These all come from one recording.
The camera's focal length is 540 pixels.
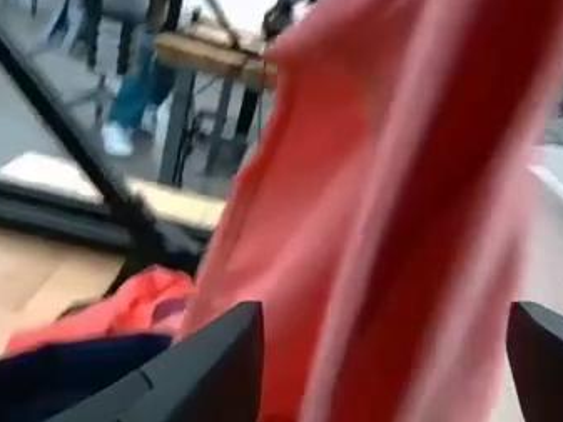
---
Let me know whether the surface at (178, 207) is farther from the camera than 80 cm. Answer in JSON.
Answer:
{"estimate": false}
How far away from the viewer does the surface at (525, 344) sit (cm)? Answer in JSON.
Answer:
{"estimate_cm": 9.1}
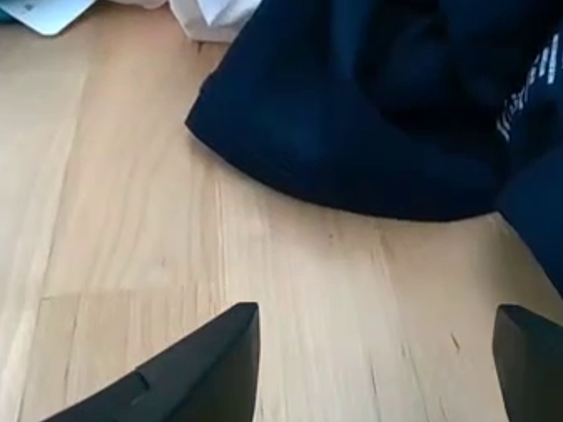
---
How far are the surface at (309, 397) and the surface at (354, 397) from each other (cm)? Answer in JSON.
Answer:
{"estimate_cm": 1.1}
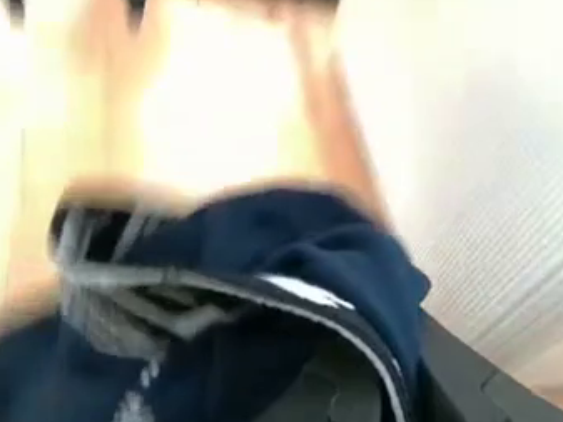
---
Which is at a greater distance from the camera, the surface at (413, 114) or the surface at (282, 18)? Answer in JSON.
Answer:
{"estimate": "surface at (282, 18)"}
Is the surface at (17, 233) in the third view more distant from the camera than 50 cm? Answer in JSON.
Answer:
{"estimate": false}
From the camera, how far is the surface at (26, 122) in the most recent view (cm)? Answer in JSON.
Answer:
{"estimate_cm": 33.2}
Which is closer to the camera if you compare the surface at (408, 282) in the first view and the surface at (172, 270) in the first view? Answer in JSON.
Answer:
{"estimate": "surface at (408, 282) in the first view"}
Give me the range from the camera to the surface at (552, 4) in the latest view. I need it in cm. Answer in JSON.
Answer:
{"estimate_cm": 19.4}
